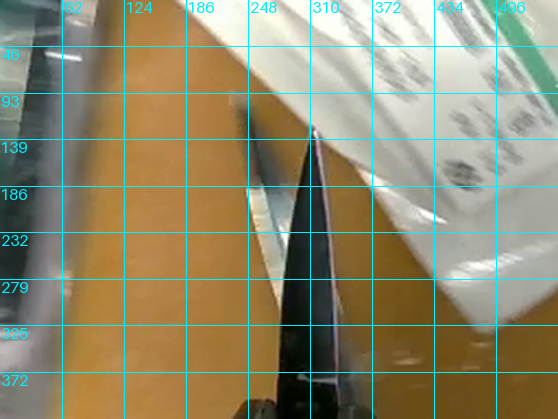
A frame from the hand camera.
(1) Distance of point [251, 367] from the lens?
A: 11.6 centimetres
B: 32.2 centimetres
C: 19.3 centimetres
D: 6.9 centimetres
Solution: C
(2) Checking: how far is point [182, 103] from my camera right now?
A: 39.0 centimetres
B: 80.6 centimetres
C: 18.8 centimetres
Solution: C
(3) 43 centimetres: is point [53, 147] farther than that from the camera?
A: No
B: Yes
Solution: A
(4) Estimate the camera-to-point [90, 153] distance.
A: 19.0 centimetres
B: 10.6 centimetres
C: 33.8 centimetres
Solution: A
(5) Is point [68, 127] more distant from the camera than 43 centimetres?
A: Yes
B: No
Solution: B
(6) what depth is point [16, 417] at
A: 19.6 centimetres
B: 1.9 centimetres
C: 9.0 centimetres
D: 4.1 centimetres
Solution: A
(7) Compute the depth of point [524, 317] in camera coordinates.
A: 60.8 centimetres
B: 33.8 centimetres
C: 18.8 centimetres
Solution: C
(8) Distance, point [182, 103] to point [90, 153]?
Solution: 2.3 centimetres
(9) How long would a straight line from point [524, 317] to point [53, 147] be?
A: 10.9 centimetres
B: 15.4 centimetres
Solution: A
